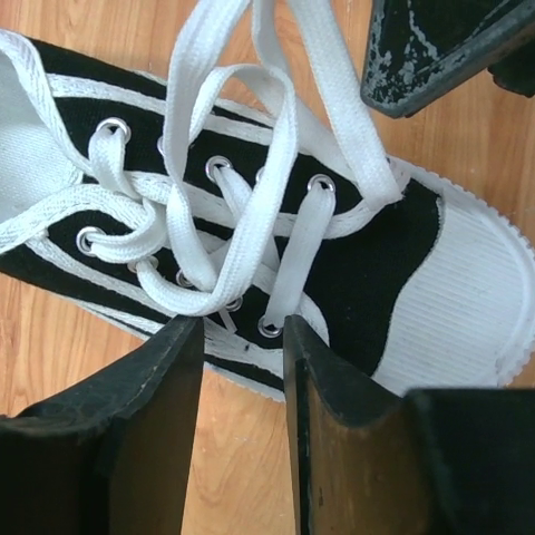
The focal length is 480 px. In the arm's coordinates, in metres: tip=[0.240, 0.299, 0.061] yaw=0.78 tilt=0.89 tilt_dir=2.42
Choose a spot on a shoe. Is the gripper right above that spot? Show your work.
Shoe: at (13, 144)
Where the gripper would land: (241, 322)
Offset right in the picture: about -0.087 m
Offset up in the picture: about 0.063 m
Picture right, in the arm's axes = (cos(yaw), sin(yaw)) = (cos(0.78), sin(0.78)) = (0.711, 0.703)
Picture up, in the arm's axes = (-sin(yaw), cos(yaw)) = (-0.703, 0.711)
Move = offset right * picture right + offset up * picture up = -0.087 * (0.711, 0.703) + 0.063 * (-0.703, 0.711) = (-0.106, -0.016) m
Target = tip + move = (0.240, 0.299) + (-0.106, -0.016) = (0.134, 0.283) m
Distance to move = sqrt((-0.106)^2 + (-0.016)^2) = 0.107 m
Lined up (within 0.02 m)? 0.107 >= 0.02, so no
